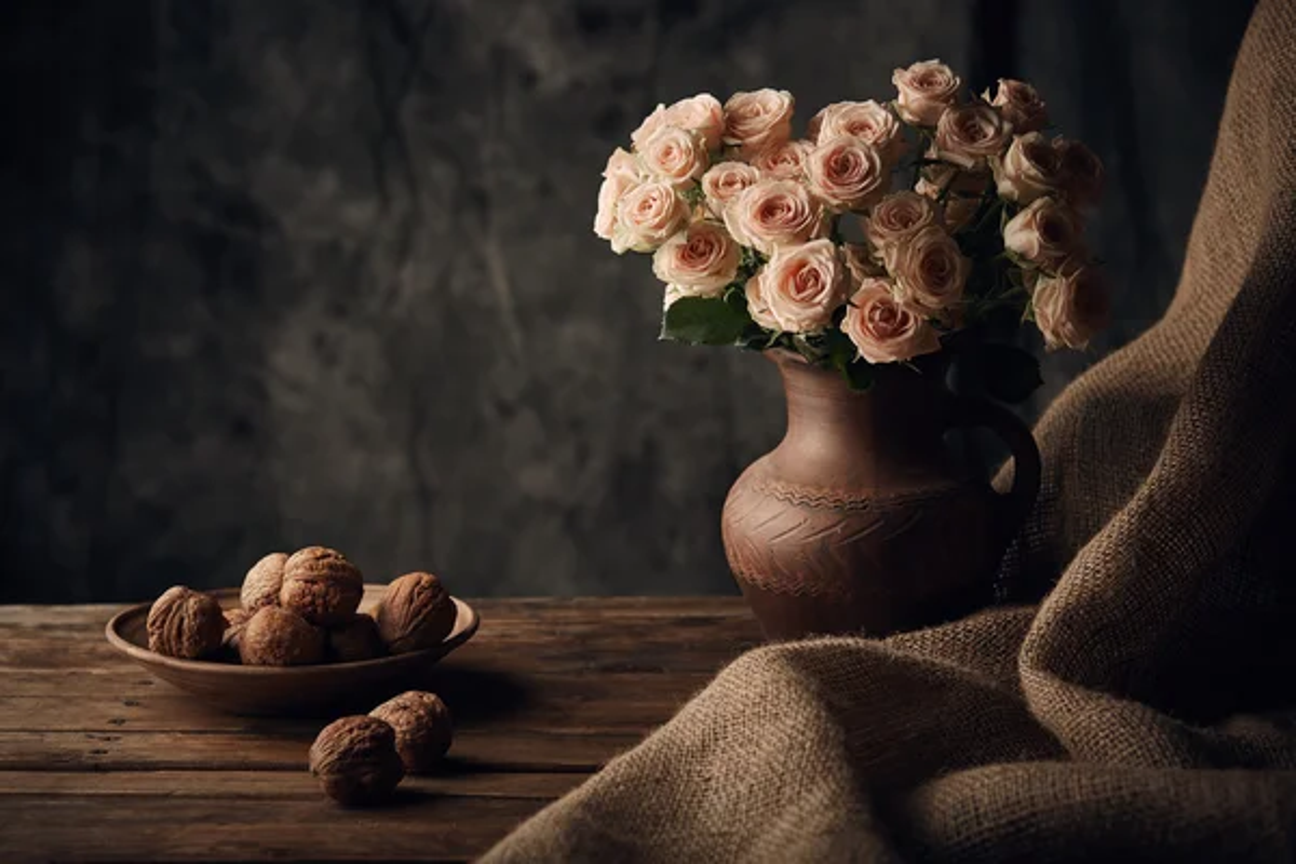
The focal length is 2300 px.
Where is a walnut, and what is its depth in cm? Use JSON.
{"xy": [357, 761], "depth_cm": 96.6}
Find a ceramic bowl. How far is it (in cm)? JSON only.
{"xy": [284, 681], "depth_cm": 103.7}
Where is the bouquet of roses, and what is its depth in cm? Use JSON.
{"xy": [862, 221], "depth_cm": 115.4}
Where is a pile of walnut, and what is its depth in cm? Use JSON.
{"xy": [303, 616], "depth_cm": 106.8}
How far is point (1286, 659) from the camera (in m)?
1.078
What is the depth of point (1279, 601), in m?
1.080
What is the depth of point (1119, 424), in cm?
117.8
